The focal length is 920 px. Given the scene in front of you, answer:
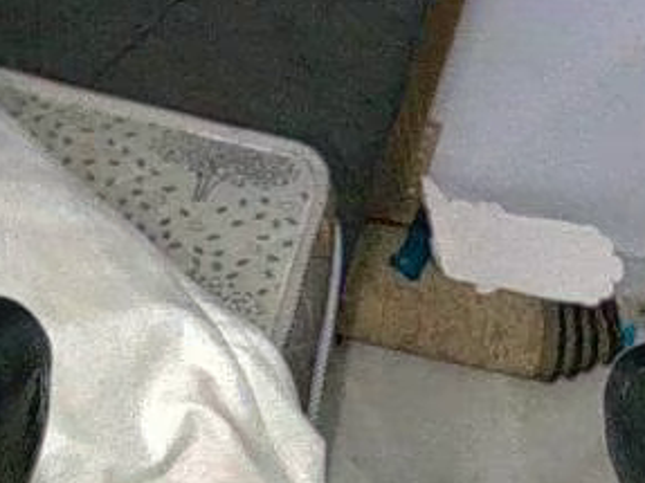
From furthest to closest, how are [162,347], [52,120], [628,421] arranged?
[52,120], [162,347], [628,421]

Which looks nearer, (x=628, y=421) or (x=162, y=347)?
(x=628, y=421)

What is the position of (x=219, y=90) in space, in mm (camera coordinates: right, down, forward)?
(-76, -109, 673)

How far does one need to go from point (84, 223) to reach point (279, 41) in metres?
0.31

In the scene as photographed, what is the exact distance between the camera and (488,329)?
1.08 meters

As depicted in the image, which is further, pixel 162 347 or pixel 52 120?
pixel 52 120

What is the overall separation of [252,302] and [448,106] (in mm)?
644

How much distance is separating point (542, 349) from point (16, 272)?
32.92 inches

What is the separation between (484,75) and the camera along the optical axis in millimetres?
1108

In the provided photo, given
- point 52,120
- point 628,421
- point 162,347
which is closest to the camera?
point 628,421

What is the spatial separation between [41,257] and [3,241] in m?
0.02

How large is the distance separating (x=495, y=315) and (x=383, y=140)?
0.46 metres

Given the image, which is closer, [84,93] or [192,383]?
[192,383]

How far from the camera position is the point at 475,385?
108.0 centimetres

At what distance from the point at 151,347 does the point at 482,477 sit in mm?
712

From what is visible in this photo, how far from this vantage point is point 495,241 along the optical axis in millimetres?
1141

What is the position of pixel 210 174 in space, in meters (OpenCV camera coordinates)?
(-0.079, -0.047, 0.644)

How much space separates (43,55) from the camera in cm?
67.5

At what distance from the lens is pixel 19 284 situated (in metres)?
0.34

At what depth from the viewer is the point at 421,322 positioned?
3.510ft

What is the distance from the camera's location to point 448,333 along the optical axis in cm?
107.3

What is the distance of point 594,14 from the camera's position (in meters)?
1.04

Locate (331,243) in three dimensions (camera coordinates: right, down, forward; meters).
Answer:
(0.006, 0.002, 0.664)
